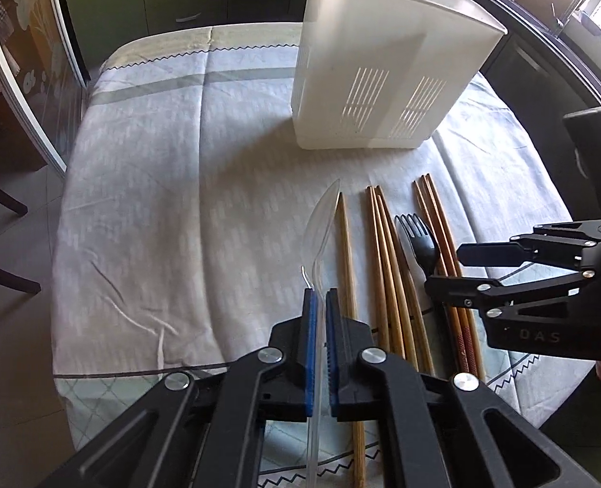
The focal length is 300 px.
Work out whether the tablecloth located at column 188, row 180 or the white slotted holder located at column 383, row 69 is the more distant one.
the tablecloth
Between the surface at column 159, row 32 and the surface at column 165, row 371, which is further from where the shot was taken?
the surface at column 159, row 32
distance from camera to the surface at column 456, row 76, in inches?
7.0 inches
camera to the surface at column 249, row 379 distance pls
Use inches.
2.8 inches
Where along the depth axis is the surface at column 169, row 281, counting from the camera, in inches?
7.7 inches
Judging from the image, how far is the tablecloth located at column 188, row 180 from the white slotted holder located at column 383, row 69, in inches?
6.8 inches
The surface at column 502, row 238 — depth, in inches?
9.8 inches
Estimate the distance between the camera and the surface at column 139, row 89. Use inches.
10.3 inches
